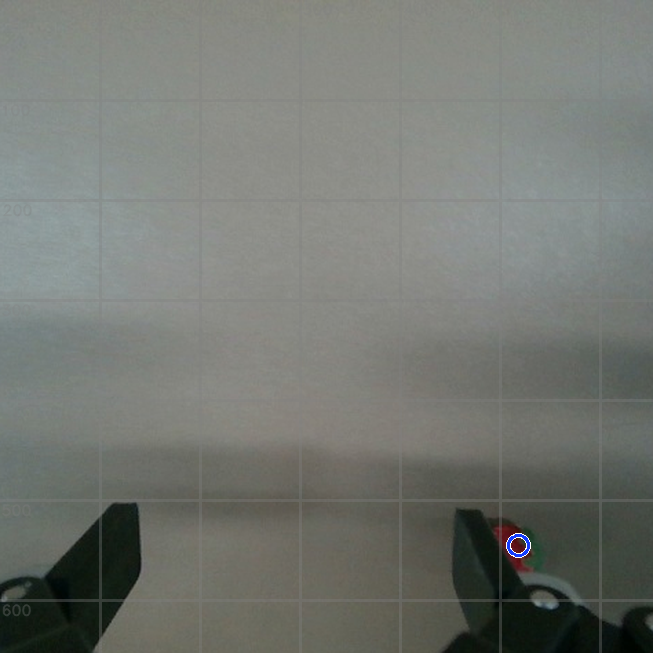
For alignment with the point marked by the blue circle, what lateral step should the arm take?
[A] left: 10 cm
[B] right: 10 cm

B

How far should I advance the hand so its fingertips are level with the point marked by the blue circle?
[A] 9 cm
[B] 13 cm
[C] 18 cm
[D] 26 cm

A

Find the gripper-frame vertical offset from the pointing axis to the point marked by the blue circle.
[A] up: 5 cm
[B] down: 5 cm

B

